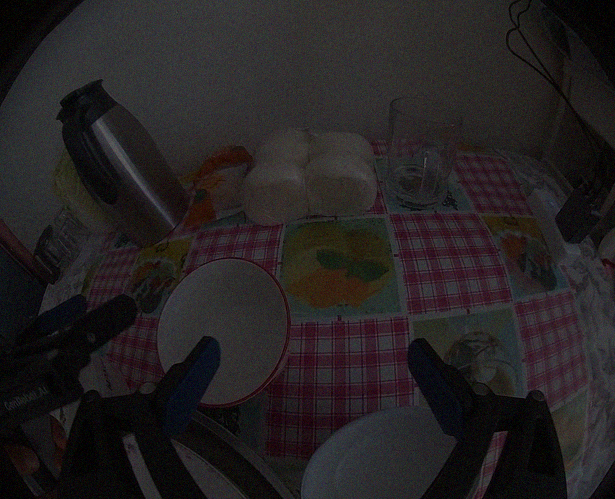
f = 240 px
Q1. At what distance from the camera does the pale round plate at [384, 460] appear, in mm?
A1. 118

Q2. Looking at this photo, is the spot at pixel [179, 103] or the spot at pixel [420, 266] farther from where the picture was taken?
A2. spot at pixel [179, 103]

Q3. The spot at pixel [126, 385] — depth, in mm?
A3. 196

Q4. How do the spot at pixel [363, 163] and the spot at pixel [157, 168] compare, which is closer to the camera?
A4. spot at pixel [363, 163]

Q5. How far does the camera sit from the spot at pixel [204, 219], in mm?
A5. 282

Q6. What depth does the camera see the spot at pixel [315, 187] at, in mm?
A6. 225

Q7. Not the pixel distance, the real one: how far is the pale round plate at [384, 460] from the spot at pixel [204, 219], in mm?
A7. 320

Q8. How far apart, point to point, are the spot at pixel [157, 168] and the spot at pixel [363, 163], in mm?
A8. 279

